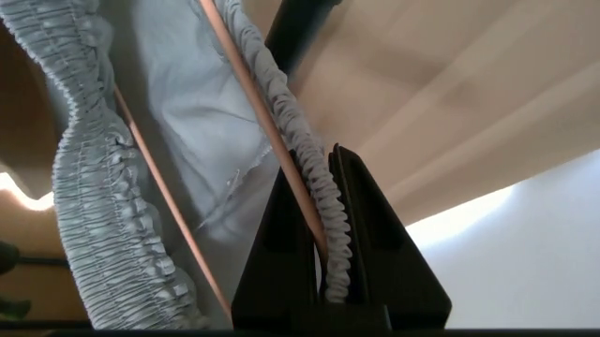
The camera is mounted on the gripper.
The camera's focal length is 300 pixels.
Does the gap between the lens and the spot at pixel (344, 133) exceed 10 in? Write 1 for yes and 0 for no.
1
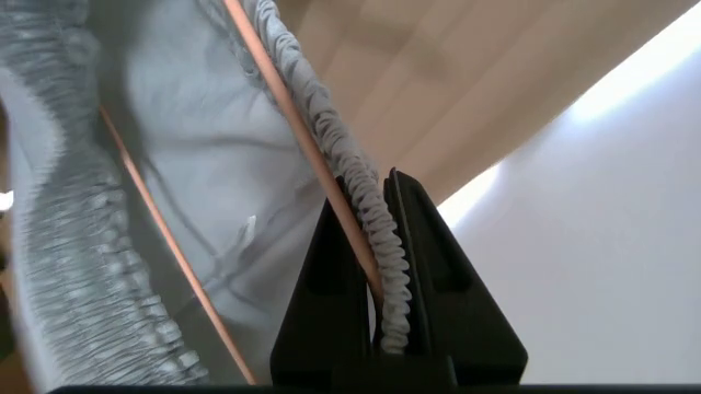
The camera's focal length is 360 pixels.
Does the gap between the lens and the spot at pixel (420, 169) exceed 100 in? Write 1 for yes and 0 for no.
0
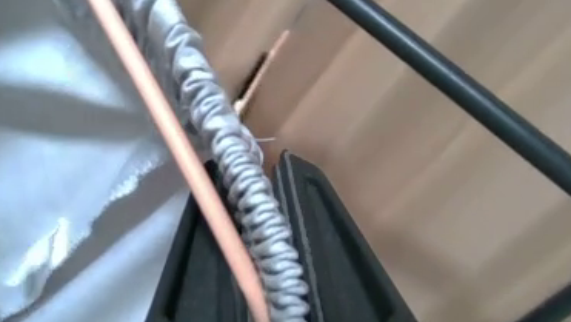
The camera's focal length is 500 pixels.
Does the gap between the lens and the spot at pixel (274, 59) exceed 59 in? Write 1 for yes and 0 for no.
0
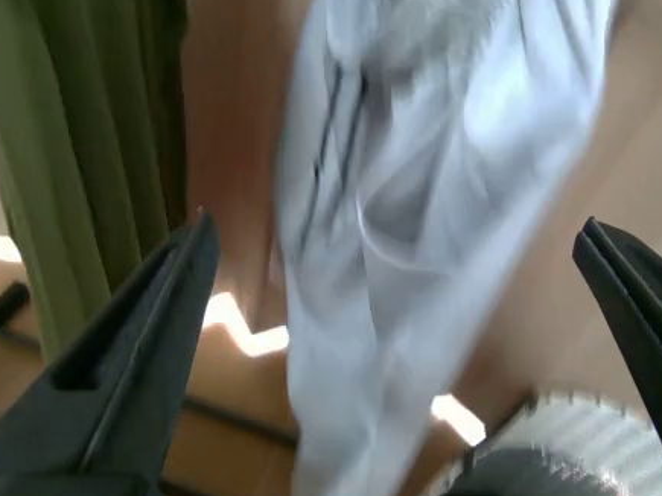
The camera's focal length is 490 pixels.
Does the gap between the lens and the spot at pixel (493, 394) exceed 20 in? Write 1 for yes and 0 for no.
1
